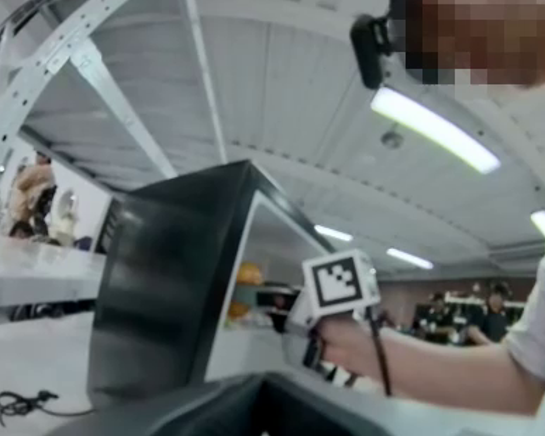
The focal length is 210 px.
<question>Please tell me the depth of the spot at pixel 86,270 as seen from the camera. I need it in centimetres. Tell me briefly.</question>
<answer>That's 45 centimeters.</answer>
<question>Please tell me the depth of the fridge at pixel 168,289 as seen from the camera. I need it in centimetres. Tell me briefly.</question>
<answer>That's 20 centimeters.</answer>
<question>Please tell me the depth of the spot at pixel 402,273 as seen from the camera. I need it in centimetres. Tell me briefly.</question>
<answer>That's 474 centimeters.</answer>
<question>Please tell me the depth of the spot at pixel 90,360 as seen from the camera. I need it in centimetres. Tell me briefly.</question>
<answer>That's 27 centimeters.</answer>
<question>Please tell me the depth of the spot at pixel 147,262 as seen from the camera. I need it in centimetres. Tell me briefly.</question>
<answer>That's 24 centimeters.</answer>
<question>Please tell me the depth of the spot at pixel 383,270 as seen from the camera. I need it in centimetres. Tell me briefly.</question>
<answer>That's 499 centimeters.</answer>
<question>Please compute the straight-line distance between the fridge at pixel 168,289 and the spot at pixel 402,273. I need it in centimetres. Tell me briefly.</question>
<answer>577 centimeters</answer>
